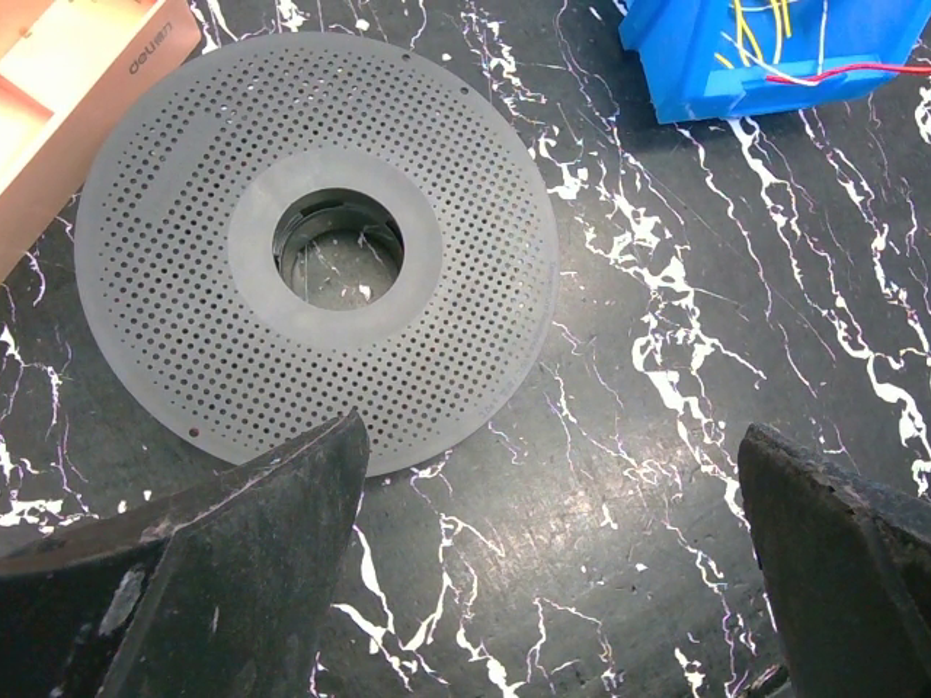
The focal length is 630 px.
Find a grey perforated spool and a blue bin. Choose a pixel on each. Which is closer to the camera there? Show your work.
Grey perforated spool: at (297, 115), depth ≈ 27.3 cm
Blue bin: at (674, 29), depth ≈ 34.3 cm
Comparison: 27.3 < 34.3
Answer: grey perforated spool
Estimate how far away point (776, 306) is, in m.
0.41
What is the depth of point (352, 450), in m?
0.14
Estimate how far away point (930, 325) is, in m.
0.44
